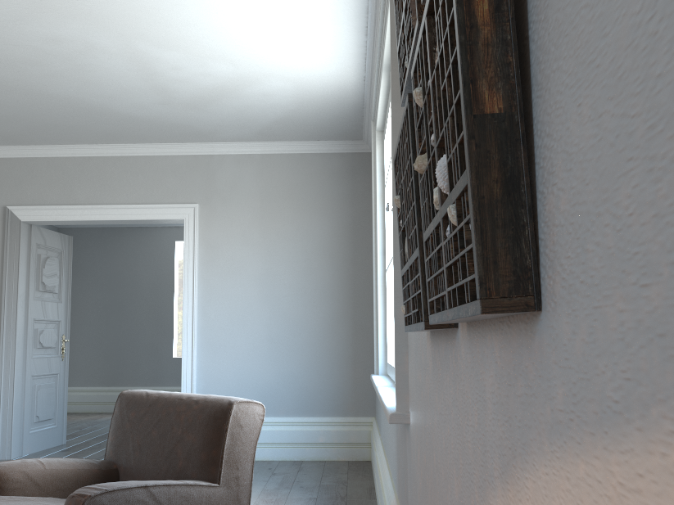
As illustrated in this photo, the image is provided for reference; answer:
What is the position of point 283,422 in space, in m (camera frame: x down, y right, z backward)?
(1.44, -0.45, -6.13)

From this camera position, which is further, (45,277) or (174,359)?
(174,359)

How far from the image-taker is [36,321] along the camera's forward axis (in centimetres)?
663

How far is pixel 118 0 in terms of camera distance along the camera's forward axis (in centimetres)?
370

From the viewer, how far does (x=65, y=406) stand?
7.11 meters

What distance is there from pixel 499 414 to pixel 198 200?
5.74 metres

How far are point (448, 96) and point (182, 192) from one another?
19.1 ft

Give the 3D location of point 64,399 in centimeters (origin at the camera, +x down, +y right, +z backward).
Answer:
(145, -269, -710)

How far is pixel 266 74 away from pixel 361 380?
2.75 m

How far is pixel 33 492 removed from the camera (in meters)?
2.70

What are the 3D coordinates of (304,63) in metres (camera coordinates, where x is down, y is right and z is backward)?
(-1.19, -0.21, -4.58)

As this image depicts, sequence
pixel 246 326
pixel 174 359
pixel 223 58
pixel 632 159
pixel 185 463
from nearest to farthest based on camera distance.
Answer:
pixel 632 159 < pixel 185 463 < pixel 223 58 < pixel 246 326 < pixel 174 359

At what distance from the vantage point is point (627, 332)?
0.47m

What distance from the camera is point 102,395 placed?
33.4 feet

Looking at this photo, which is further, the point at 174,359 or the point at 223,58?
the point at 174,359

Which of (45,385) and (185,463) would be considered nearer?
(185,463)

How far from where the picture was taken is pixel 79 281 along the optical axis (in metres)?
10.4

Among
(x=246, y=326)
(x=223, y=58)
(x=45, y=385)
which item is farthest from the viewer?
(x=45, y=385)

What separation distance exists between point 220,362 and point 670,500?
599 cm

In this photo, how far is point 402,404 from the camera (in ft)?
7.76

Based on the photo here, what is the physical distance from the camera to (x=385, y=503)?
133 inches

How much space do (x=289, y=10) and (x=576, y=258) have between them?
353 cm

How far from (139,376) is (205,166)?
4.85m
